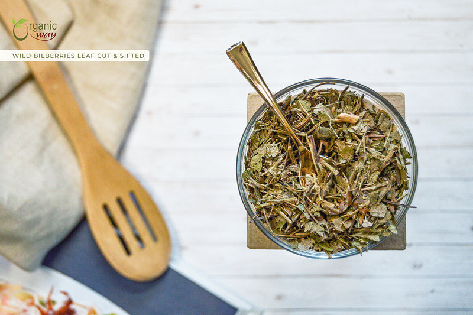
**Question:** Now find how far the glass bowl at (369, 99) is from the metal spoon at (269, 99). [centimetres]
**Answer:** roughly 7.2 cm

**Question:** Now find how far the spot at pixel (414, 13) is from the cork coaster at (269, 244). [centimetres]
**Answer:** roughly 23.4 cm

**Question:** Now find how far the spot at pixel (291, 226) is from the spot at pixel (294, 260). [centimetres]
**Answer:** roughly 11.6 cm

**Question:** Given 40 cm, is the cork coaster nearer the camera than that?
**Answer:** Yes.

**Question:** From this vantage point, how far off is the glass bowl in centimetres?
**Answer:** Looks like 30.0 cm.

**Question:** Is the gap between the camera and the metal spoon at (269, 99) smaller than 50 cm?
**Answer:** Yes.

